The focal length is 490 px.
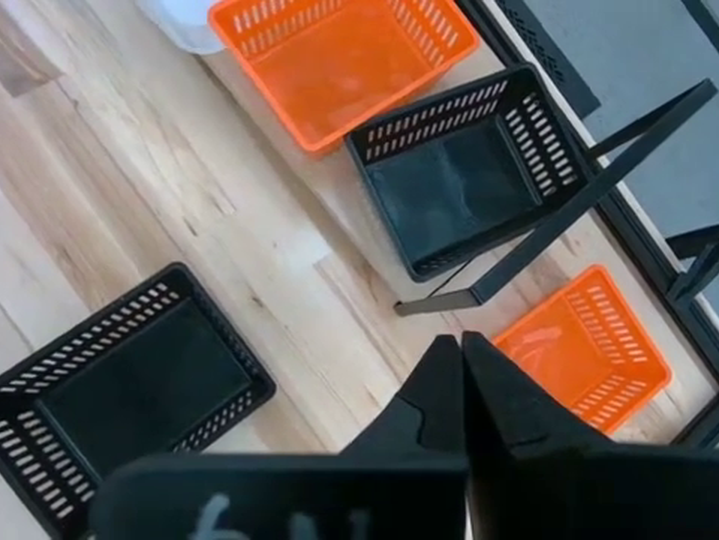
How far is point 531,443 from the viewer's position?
5.9 cm

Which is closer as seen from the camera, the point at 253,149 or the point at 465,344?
the point at 465,344

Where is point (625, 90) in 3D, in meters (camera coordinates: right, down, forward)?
(0.850, -0.573, 1.468)

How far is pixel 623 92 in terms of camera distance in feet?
4.81

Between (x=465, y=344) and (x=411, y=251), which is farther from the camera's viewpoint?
(x=411, y=251)

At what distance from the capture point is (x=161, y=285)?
351 millimetres

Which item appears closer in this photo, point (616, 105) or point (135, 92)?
point (135, 92)

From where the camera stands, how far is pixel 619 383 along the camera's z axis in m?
0.40

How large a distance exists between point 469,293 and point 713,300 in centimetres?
156.9

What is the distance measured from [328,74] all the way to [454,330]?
235 mm

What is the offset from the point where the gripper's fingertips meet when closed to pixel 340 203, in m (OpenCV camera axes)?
(-0.034, -0.069, 0.264)

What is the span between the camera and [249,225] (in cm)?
40.4

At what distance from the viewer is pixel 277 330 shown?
1.296 ft

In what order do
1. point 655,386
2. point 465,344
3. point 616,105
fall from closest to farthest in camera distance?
1. point 465,344
2. point 655,386
3. point 616,105

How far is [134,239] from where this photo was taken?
0.39 meters

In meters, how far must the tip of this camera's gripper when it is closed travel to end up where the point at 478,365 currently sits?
0.02

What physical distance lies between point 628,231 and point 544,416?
0.44m

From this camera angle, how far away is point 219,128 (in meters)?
0.41

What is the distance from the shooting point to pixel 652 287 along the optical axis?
440 mm

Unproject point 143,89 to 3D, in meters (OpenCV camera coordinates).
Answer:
(-0.174, -0.146, 0.408)

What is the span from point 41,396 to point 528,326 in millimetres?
382

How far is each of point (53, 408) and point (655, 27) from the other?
190.6 cm

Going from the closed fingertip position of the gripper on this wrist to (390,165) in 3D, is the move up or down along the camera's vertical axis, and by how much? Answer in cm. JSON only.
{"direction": "up", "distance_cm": 10.0}

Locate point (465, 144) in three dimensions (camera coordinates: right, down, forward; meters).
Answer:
(0.087, -0.102, 0.389)

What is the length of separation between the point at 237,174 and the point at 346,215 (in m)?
0.10

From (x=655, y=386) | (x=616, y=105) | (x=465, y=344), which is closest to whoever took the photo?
(x=465, y=344)

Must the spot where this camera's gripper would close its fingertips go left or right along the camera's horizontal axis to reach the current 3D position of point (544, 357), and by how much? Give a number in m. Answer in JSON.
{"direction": "right", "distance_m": 0.144}
